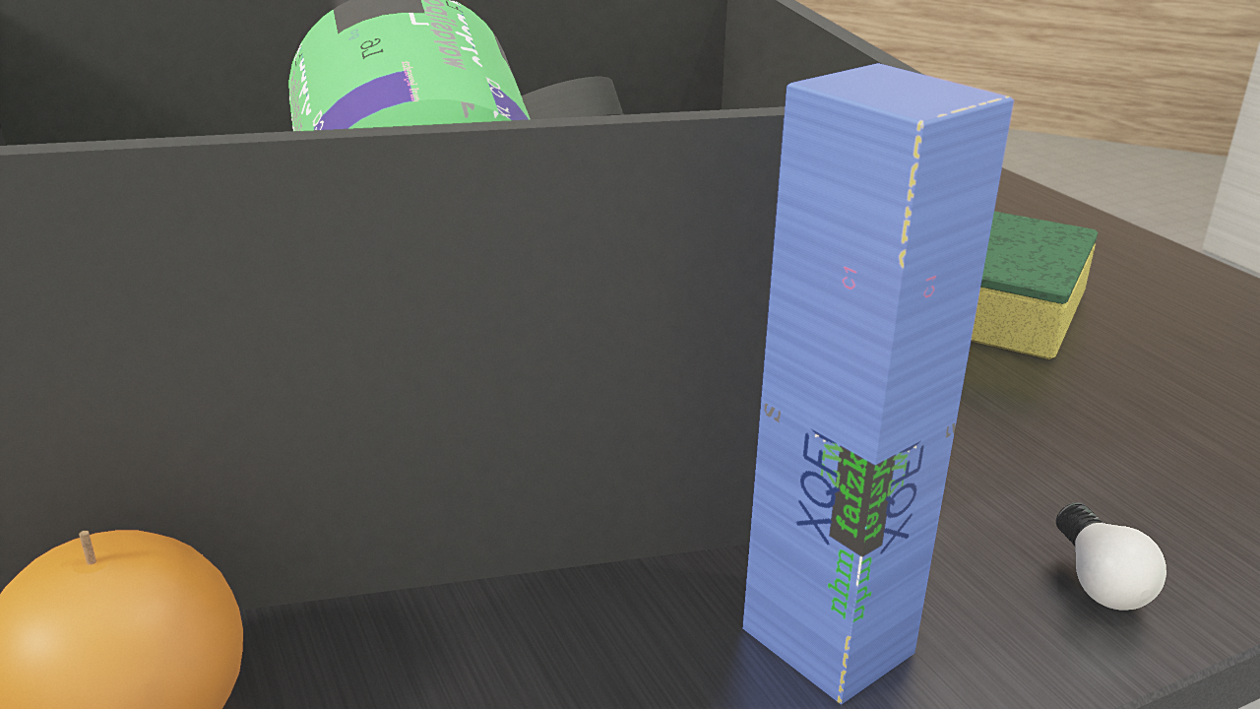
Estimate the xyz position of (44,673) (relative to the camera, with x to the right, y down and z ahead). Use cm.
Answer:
(-15.6, 8.5, 29.8)

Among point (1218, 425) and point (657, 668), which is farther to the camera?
point (1218, 425)

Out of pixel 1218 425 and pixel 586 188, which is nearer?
pixel 586 188

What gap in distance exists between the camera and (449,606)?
1.319ft

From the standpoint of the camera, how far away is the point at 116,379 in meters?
0.348

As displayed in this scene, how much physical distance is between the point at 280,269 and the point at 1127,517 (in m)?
0.341

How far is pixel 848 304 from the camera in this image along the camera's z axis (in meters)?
0.308

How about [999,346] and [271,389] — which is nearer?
[271,389]

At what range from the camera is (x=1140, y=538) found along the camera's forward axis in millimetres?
395

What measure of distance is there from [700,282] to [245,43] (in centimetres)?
30.0

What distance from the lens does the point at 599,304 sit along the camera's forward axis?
0.372 meters

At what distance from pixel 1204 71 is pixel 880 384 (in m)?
2.940

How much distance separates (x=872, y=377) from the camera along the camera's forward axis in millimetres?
309

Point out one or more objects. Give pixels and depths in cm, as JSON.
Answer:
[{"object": "sponge", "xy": [1032, 284], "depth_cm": 56.3}]

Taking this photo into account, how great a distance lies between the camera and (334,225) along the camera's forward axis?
0.340m

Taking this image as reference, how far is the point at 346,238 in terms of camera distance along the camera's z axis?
1.125 ft

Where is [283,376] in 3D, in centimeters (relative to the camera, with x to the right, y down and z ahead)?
(-11.1, 0.7, 36.0)
